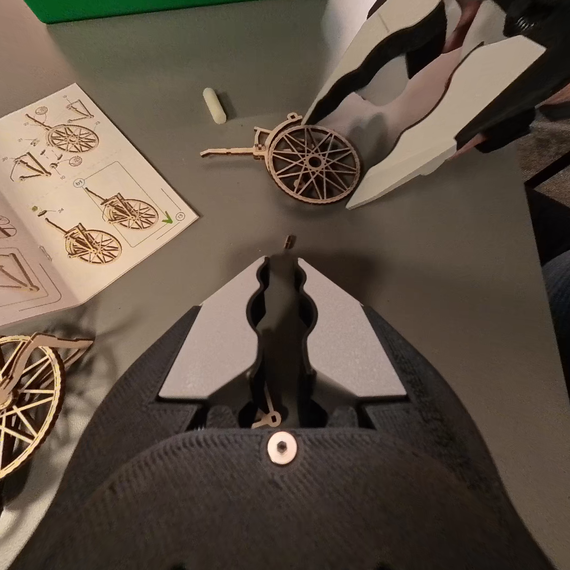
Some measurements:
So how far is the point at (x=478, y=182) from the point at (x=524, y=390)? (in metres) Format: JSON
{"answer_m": 0.142}
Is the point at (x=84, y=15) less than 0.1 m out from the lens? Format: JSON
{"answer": false}
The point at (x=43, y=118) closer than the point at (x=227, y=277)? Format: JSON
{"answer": false}
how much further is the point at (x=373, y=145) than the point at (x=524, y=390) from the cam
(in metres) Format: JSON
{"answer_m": 0.046}
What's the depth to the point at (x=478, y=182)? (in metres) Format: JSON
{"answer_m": 0.176}
